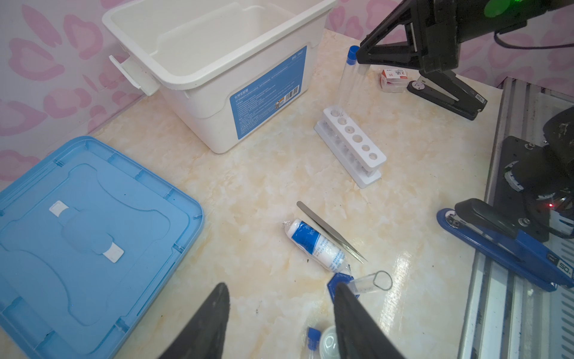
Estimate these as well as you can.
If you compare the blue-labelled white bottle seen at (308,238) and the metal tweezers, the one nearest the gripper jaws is the blue-labelled white bottle.
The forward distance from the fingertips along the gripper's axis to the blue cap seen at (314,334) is 0.08 metres.
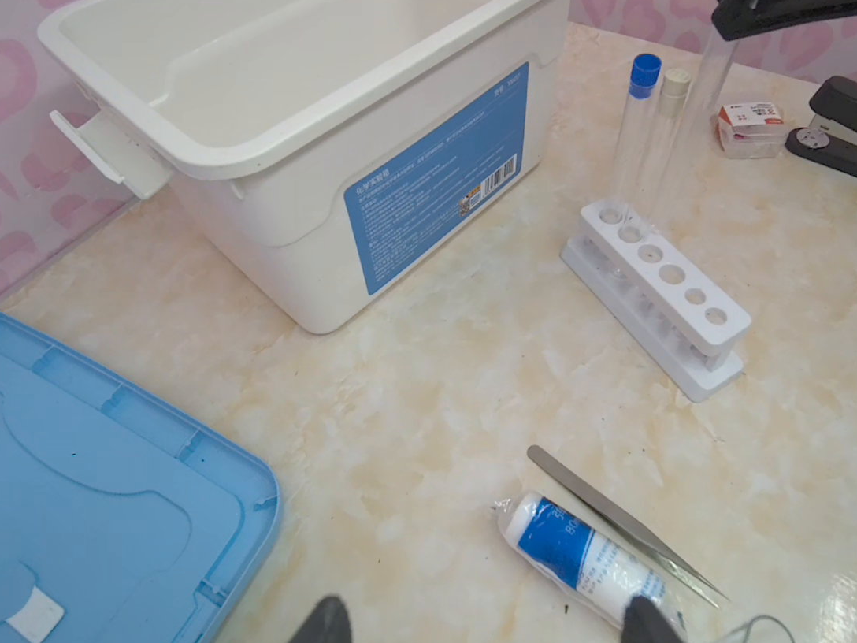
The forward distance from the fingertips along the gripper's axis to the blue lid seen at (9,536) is 0.17 metres.
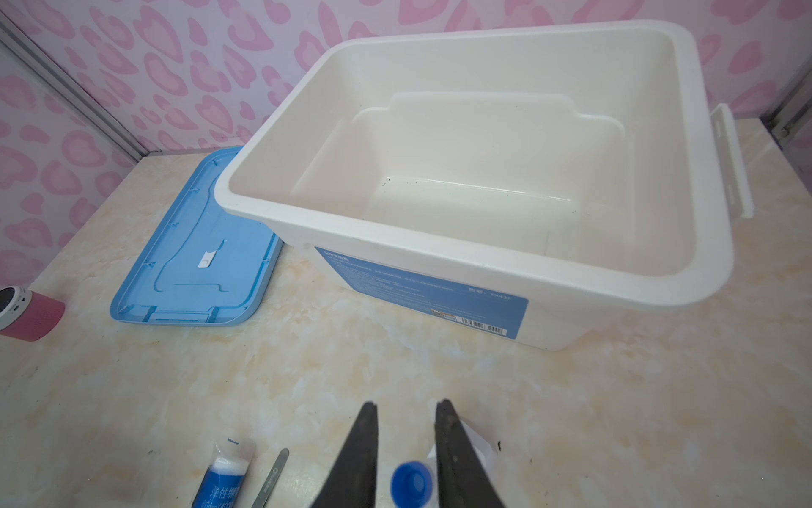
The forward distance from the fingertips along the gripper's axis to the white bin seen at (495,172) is 0.31 metres.
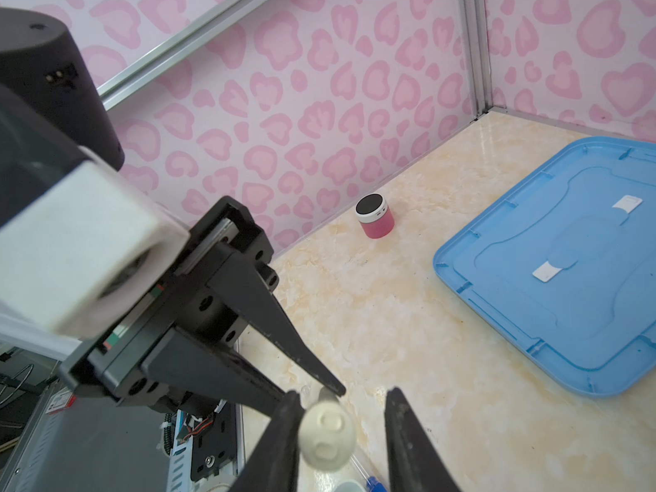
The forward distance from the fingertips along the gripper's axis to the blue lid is 0.22 metres.
